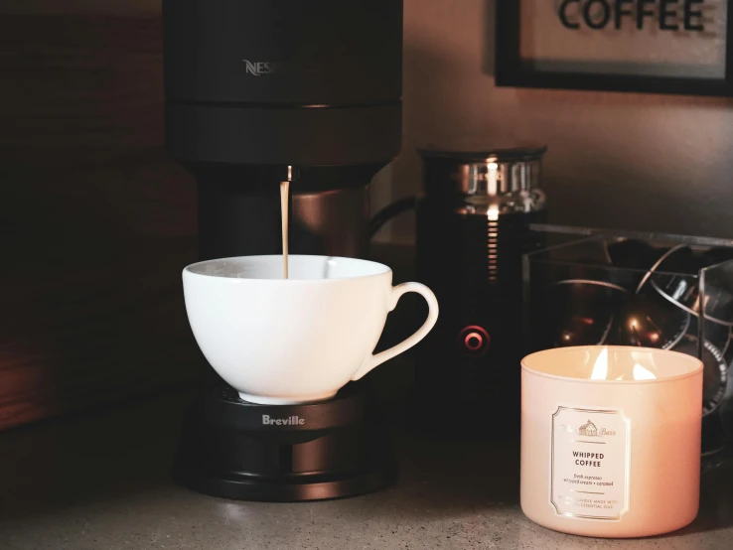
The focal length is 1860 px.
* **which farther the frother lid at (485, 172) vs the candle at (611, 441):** The frother lid.
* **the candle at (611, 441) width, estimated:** 100 mm.
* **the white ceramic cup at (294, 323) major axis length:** 142 mm.
